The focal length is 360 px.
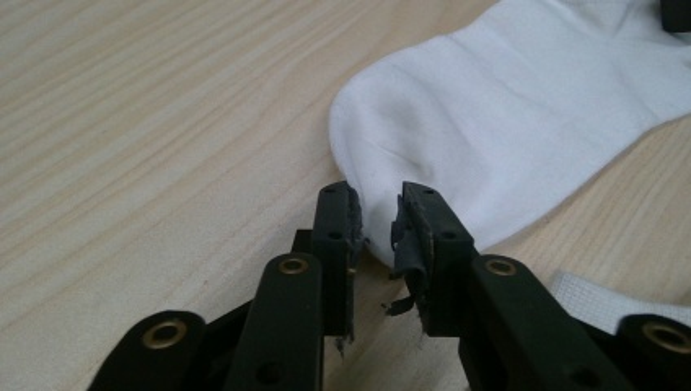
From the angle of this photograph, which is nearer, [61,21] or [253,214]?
[253,214]

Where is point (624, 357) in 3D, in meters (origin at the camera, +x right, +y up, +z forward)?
(0.044, -0.026, 0.055)

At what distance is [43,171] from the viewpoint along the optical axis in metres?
0.118

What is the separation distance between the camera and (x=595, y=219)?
0.122 meters

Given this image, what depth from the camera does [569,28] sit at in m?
0.161

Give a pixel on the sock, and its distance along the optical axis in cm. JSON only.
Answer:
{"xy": [504, 114], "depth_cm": 13.7}

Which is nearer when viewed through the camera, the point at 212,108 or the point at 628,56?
the point at 212,108

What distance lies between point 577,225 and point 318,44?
0.122m

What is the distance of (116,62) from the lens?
0.141 metres

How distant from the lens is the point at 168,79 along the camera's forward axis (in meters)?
0.139

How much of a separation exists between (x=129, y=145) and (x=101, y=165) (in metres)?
0.011

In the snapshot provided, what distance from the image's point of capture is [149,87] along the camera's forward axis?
13.6 centimetres

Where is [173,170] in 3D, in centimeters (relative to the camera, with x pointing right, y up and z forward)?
(-5.9, 0.9, 12.1)

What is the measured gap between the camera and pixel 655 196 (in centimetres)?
12.7

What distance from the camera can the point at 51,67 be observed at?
138 millimetres

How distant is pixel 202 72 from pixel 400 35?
0.086m

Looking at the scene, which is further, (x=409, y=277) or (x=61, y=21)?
(x=61, y=21)
